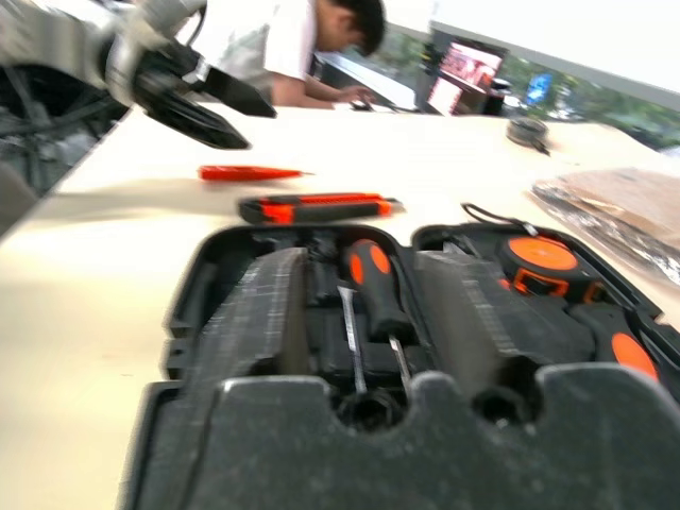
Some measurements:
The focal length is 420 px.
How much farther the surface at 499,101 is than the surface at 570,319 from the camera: 31.3in.
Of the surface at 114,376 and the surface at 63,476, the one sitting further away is the surface at 114,376.
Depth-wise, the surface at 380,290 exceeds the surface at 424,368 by 1.7in.
